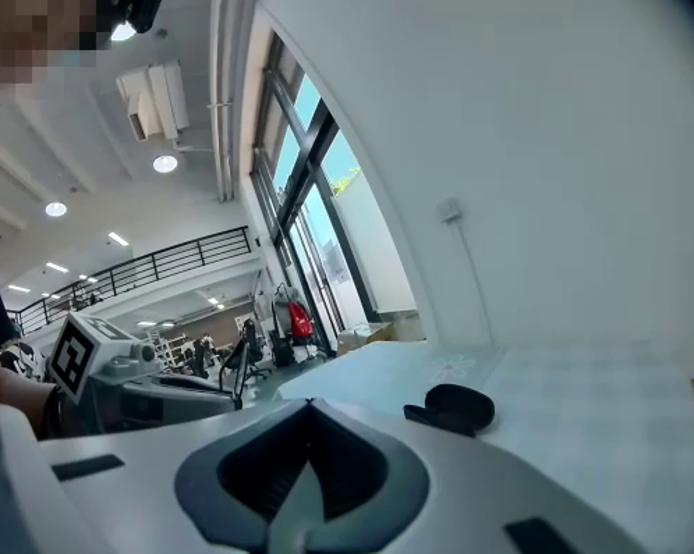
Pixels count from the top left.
whats closer to the camera the surface at (461, 358) or the case case
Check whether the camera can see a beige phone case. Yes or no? no
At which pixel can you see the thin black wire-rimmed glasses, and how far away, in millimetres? no thin black wire-rimmed glasses in view
